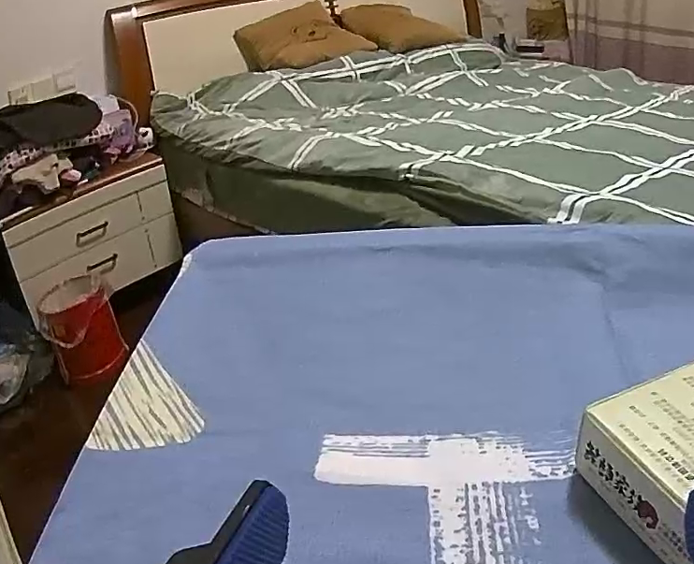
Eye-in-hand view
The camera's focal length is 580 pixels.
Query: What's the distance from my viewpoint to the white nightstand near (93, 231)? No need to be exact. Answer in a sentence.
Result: The white nightstand near (93, 231) sits about 1.7 m away.
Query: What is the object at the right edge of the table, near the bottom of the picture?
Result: A box with printed writing
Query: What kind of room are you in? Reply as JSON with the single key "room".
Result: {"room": "bedroom"}
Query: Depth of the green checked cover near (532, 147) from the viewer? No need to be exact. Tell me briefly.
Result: Approximately 1.2 m.
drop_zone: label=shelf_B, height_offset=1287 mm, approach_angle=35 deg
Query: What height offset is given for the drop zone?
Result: The height offset for the drop zone is 1287 mm.
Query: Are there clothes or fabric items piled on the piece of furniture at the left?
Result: Yes, there are.
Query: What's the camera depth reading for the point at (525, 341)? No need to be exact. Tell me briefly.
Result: Estimated at 0.3 m.
